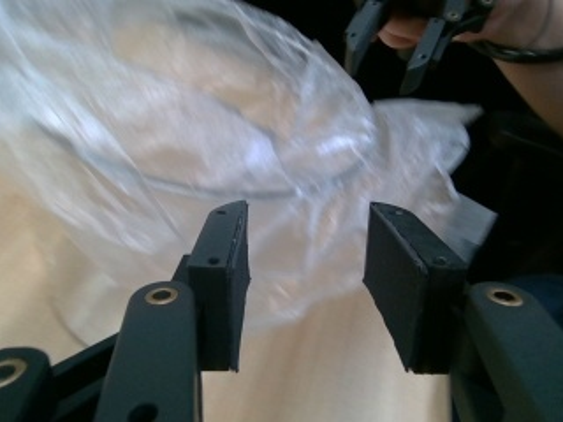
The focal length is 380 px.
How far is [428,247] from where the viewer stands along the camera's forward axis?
8.1 cm

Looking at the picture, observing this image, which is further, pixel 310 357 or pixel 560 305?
pixel 560 305

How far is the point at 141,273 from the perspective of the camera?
24.5cm

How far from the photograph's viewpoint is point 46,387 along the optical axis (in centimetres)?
5.3

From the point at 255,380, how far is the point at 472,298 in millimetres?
203

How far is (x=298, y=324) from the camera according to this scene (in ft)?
0.919

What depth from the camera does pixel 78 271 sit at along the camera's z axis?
25.0 centimetres

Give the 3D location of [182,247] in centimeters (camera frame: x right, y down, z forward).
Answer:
(-6.5, 2.4, 24.9)

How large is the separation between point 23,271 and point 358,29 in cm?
25.4

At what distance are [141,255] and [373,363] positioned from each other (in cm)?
18.2

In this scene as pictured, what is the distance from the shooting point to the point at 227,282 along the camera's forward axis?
74mm

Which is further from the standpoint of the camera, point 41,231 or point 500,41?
point 500,41

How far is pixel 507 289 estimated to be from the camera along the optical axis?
0.070m

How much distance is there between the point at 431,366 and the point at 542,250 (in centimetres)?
51.0

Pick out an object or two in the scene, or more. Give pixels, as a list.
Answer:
- crumpled bag (192, 150)

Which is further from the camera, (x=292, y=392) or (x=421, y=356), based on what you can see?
(x=292, y=392)

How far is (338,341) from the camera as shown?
0.283m

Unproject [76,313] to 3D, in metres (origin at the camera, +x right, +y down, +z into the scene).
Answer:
(-0.126, 0.063, 0.231)
